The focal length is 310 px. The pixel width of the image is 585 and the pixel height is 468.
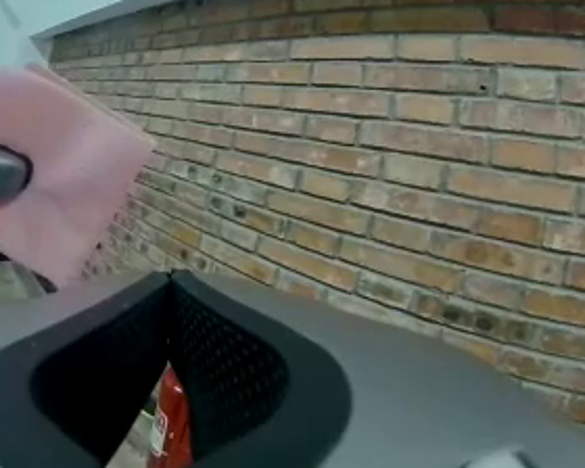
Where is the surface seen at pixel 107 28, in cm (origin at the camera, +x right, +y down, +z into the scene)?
(-73.6, -83.8, 95.8)

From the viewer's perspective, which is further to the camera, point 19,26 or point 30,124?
point 19,26

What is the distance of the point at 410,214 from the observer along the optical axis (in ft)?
2.112

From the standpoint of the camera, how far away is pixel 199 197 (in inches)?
34.04

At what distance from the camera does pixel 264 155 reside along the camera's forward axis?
2.484 feet

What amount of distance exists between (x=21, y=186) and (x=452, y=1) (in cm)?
73.4

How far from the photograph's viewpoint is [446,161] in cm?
60.2

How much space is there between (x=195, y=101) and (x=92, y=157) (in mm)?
778

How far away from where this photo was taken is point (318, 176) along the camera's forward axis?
710 mm

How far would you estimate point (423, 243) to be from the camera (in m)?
0.644

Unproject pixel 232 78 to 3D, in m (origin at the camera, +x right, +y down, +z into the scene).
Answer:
(-0.139, -0.402, 0.754)

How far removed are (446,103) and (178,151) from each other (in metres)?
0.699

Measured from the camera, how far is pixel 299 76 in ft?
2.229

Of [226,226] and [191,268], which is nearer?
[226,226]

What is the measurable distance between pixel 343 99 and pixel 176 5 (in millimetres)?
657

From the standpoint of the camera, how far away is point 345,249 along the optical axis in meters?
0.713

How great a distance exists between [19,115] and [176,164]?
0.817m

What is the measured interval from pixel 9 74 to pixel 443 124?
2.159ft

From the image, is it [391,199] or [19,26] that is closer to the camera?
[391,199]

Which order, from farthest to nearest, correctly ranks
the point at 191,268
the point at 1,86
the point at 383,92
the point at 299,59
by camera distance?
the point at 191,268, the point at 299,59, the point at 383,92, the point at 1,86

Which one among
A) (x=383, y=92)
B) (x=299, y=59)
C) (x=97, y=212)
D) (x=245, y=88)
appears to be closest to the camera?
(x=97, y=212)

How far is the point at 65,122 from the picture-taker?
0.126 metres

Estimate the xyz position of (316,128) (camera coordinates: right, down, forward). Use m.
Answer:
(0.060, -0.225, 0.689)
